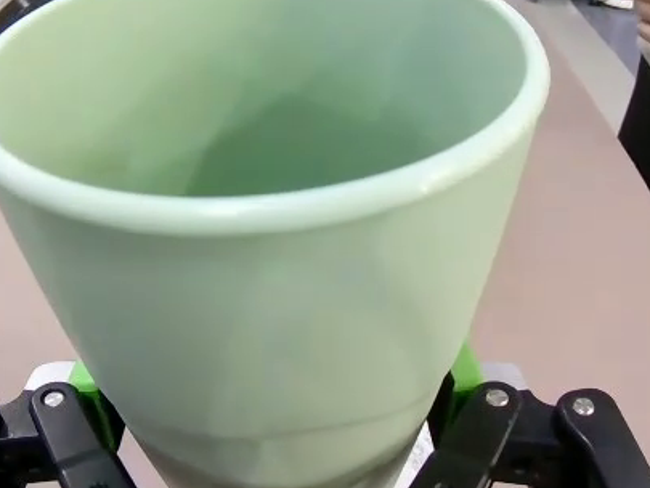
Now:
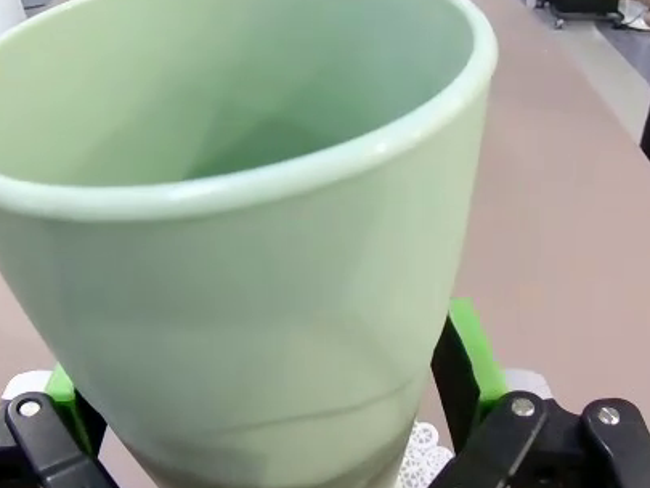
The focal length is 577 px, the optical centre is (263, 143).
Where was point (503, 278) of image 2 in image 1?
[510, 294]
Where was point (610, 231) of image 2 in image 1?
[607, 250]
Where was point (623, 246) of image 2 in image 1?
[619, 265]
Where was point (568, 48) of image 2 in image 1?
[543, 23]
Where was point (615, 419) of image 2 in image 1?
on the gripper
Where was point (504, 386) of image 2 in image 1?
on the gripper
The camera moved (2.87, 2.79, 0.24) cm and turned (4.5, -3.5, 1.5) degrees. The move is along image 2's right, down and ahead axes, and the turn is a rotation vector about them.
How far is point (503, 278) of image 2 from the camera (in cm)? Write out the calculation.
In image 1: (510, 294)
Lens distortion: too large to triangulate
Depth by eye ≈ 23.3 cm
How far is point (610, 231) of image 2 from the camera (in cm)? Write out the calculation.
In image 1: (607, 250)
Lens distortion: too large to triangulate
Depth by eye ≈ 24.3 cm
